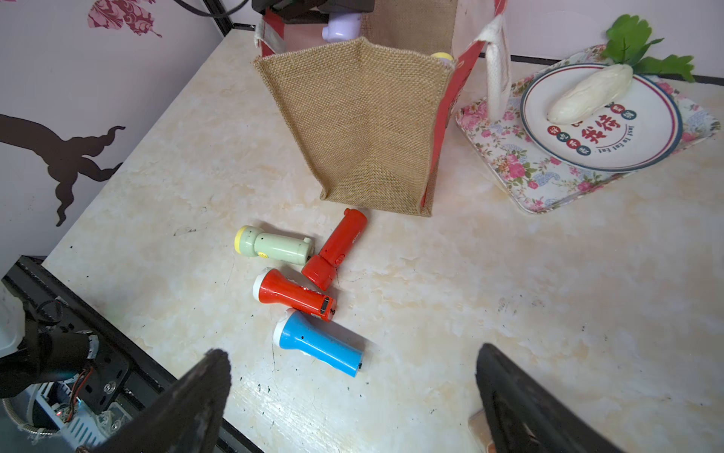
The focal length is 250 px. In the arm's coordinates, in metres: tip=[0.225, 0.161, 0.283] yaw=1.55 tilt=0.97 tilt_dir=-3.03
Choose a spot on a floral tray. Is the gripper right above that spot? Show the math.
Floral tray: at (544, 183)
Where the gripper would land: (394, 363)
Offset right in the image ≈ 0.242 m
Offset up in the image ≈ 0.225 m
Image right, in the arm's axes = (cos(yaw), sin(yaw)) = (cos(1.55), sin(1.55)) = (0.021, 1.000)
Image up, in the arm's axes = (-sin(yaw), cos(yaw)) = (-1.000, 0.021)
Move = offset right × image right + offset up × image up = 0.242 × (0.021, 1.000) + 0.225 × (-1.000, 0.021) = (-0.220, 0.247) m
Target = tip + move = (0.225, 0.161) + (-0.220, 0.247) = (0.005, 0.408) m
Length of the move = √((-0.220)² + 0.247²) = 0.331 m
Lined up (within 0.02 m)? 0.331 ≥ 0.02, so no
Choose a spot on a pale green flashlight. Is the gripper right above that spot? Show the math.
Pale green flashlight: at (255, 242)
Where the gripper would land: (394, 363)
Offset right in the image ≈ -0.201 m
Offset up in the image ≈ 0.155 m
Image right, in the arm's axes = (cos(yaw), sin(yaw)) = (cos(1.55), sin(1.55)) = (0.021, 1.000)
Image up, in the arm's axes = (-sin(yaw), cos(yaw)) = (-1.000, 0.021)
Move = offset right × image right + offset up × image up = -0.201 × (0.021, 1.000) + 0.155 × (-1.000, 0.021) = (-0.159, -0.198) m
Target = tip + move = (0.225, 0.161) + (-0.159, -0.198) = (0.066, -0.037) m
Length of the move = √((-0.159)² + (-0.198)²) = 0.254 m
Lined up (within 0.02 m)? 0.254 ≥ 0.02, so no
